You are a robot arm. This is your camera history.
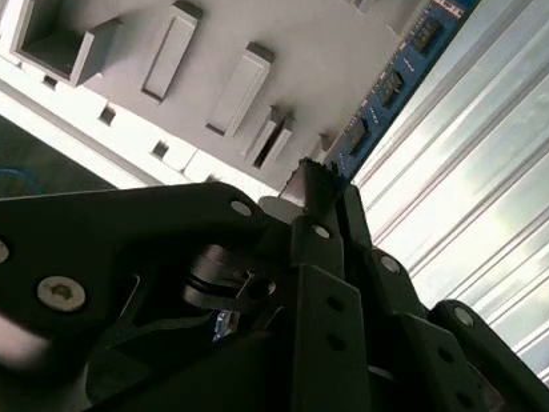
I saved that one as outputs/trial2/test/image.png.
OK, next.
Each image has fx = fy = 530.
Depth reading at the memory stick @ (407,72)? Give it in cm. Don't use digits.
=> Fifteen centimetres
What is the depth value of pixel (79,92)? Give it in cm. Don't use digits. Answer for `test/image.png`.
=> Thirty-four centimetres
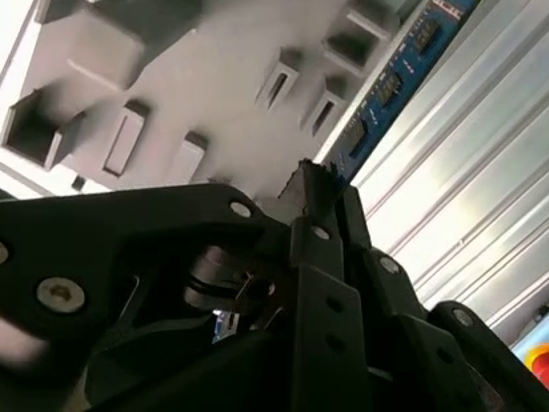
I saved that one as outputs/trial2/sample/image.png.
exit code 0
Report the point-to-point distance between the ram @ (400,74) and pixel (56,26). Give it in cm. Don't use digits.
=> Twenty-nine centimetres
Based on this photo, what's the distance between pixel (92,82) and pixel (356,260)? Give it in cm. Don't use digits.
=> Thirty centimetres
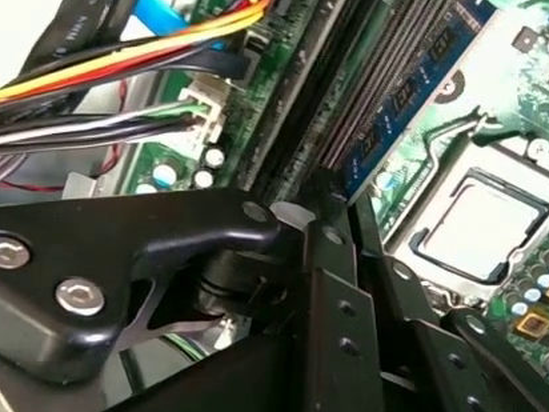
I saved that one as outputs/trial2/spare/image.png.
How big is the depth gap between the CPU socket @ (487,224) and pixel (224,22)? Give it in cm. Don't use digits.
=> Six centimetres
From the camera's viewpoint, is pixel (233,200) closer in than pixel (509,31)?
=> Yes
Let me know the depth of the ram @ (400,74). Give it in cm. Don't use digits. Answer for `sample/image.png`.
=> Fifteen centimetres
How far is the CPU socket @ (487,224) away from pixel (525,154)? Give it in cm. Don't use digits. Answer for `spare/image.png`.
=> Three centimetres
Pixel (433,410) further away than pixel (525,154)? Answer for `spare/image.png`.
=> No
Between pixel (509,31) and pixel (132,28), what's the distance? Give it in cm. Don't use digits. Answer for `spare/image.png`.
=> Eleven centimetres
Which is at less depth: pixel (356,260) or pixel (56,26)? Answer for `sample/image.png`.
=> Pixel (356,260)
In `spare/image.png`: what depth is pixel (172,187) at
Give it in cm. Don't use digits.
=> Nineteen centimetres
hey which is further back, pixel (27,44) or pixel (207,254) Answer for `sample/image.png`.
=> Pixel (27,44)
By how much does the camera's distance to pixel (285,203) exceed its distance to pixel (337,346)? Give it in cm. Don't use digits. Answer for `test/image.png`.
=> Six centimetres
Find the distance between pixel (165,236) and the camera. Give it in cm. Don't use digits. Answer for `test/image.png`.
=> Ten centimetres
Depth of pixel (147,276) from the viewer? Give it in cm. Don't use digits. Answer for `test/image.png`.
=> Ten centimetres
